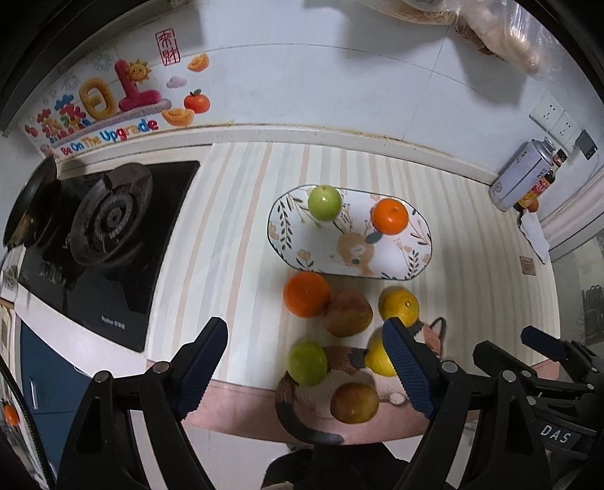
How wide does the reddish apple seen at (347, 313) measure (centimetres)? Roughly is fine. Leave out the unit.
6

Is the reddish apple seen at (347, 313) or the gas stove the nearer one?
reddish apple

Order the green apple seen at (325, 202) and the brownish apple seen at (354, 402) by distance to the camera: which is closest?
brownish apple

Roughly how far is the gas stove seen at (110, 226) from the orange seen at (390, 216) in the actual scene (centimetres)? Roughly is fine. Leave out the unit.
54

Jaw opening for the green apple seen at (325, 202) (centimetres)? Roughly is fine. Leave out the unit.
5

